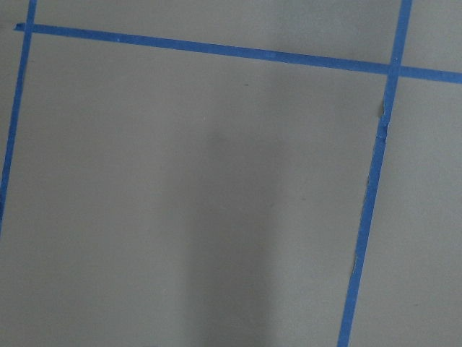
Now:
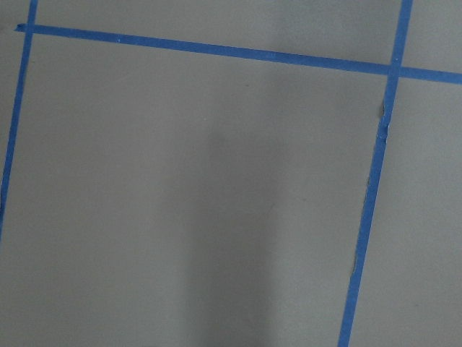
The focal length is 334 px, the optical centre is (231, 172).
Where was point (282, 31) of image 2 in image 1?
[282, 30]
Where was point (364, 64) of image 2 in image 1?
[364, 63]
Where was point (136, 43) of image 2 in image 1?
[136, 42]
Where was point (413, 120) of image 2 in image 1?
[413, 119]
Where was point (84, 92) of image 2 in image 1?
[83, 92]
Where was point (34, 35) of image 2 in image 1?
[33, 34]
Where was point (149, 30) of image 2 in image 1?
[149, 29]
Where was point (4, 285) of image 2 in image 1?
[3, 285]
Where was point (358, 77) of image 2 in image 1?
[357, 77]
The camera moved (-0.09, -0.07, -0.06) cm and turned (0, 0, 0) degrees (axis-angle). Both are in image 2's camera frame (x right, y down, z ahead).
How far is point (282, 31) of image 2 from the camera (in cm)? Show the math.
Same point in image 1: (282, 30)
Lens distortion: small
With the camera's turn undone = (282, 30) rotated by (0, 0, 0) degrees = (282, 30)
Parallax in y = 30 - 31 = -1 px, too small to triangulate
Estimated depth ≈ 33.4 cm
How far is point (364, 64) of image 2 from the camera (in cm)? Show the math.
Same point in image 1: (364, 63)
Lens distortion: small
With the camera's turn undone = (364, 63) rotated by (0, 0, 0) degrees = (364, 63)
Parallax in y = 63 - 64 = -1 px, too small to triangulate
Estimated depth ≈ 32.3 cm
